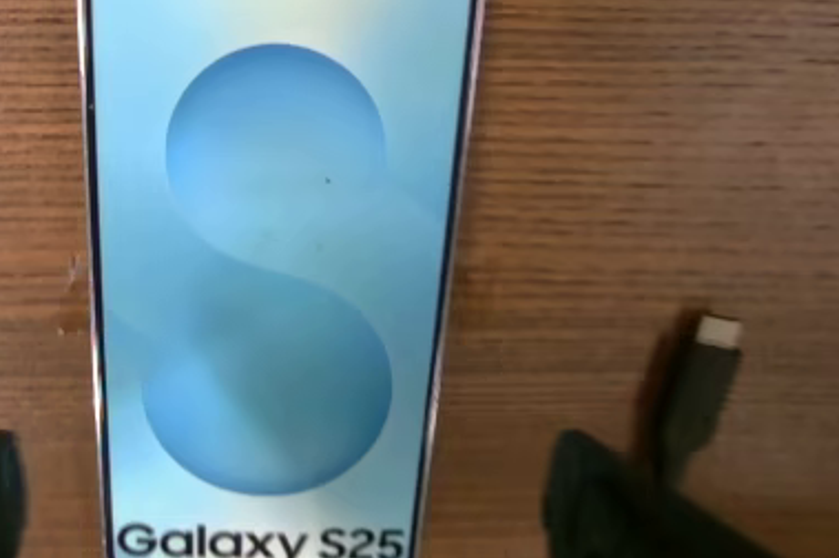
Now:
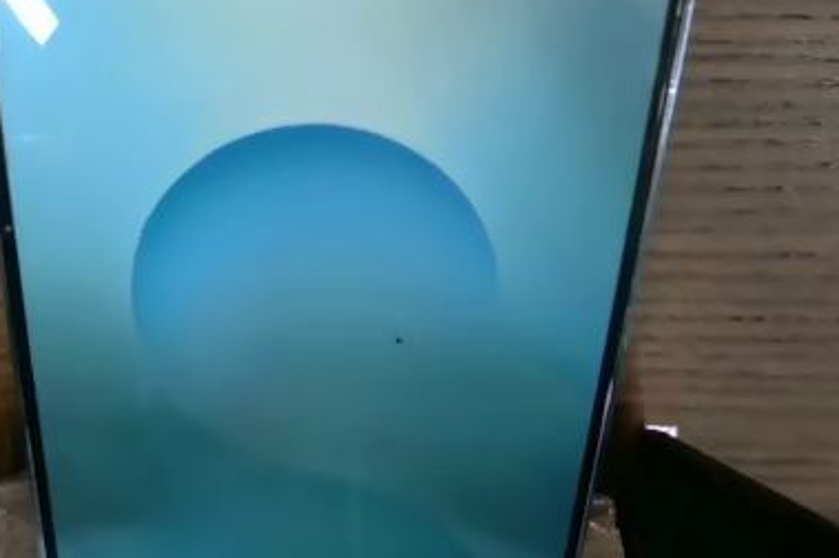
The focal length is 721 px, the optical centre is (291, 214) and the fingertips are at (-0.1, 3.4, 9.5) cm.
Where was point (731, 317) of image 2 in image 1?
[533, 181]
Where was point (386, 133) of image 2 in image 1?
[321, 51]
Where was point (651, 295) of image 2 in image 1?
[481, 166]
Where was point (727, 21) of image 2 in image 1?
out of view
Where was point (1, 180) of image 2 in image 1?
[88, 78]
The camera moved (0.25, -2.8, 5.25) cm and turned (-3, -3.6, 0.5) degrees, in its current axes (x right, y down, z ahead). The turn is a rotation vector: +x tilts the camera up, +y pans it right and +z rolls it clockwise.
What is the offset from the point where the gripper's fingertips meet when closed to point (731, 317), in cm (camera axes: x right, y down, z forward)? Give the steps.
Same point in image 1: (533, 181)
Lens distortion: small
Without the rotation = (533, 181) rotated by (3, 3.6, -0.5) degrees = (585, 139)
Disparity in y = 139 - 317 = -178 px
Pixels from centre = 139 - 214 = -75 px
Depth = (focal length × move down - pixels from centre × move ahead) / disparity = (721 × (-2.8) - (-75) × 5.25) / (-178) = (-2018.8 - (-393.75)) / (-178) = -1625.05 / (-178) = 9.1 cm
Right of the camera = (x - centre x) × depth / focal length = (731 - 291) × 9.1 / 721 = 5.6 cm
Down from the camera = (y - centre y) × depth / focal length = (317 - 214) × 9.1 / 721 = 1.3 cm
Offset = (right, down, depth) - fingertips = (5.6, 1.3, 9.1) - (-0.1, 3.4, 9.5) = (5.7, -2.1, -0.4) cm
Between the fingers? no
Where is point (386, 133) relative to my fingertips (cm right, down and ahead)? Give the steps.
Same point in image 1: (321, 51)
Lens distortion: small
Without the rotation = (321, 51) rotated by (3, 3.6, -0.5) degrees = (366, 9)
Disparity in y = 9 - 133 = -124 px
Pixels from centre = 9 - 214 = -205 px
Depth = (focal length × move down - pixels from centre × move ahead) / disparity = (721 × (-2.8) - (-205) × 5.25) / (-124) = (-2018.8 - (-1076.25)) / (-124) = -942.55 / (-124) = 7.6 cm
Right of the camera = (x - centre x) × depth / focal length = (386 - 291) × 7.6 / 721 = 1.0 cm
Down from the camera = (y - centre y) × depth / focal length = (133 - 214) × 7.6 / 721 = -0.9 cm
Offset = (right, down, depth) - fingertips = (1.0, -0.9, 7.6) - (-0.1, 3.4, 9.5) = (1.1, -4.3, -1.9) cm
Between the fingers? no
